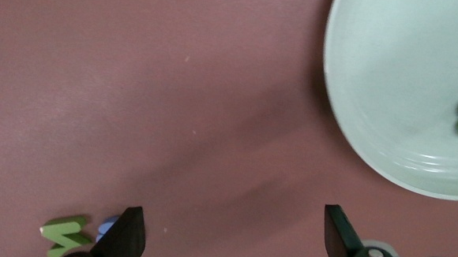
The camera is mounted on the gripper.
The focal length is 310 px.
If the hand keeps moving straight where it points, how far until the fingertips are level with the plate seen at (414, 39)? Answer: 5 cm more.
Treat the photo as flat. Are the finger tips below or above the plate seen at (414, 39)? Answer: In the photo, the finger tips are below the plate seen at (414, 39).
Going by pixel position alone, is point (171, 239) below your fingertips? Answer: Yes.
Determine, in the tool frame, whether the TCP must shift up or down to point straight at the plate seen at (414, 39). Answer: Go up.
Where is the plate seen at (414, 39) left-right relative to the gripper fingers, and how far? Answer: Probably 12 cm to the right.
